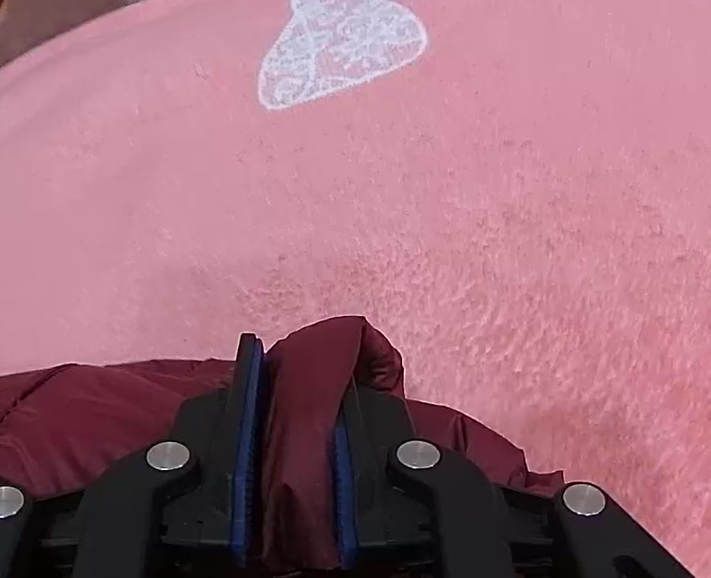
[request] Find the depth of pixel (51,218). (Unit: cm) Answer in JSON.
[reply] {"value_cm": 29.5}
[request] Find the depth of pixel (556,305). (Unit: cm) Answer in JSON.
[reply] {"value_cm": 16.1}
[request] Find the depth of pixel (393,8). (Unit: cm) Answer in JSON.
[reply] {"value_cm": 31.1}
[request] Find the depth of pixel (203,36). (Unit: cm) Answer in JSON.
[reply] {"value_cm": 36.8}
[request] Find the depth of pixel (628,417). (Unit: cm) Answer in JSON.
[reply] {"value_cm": 13.1}
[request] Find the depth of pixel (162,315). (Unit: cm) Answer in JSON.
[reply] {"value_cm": 21.3}
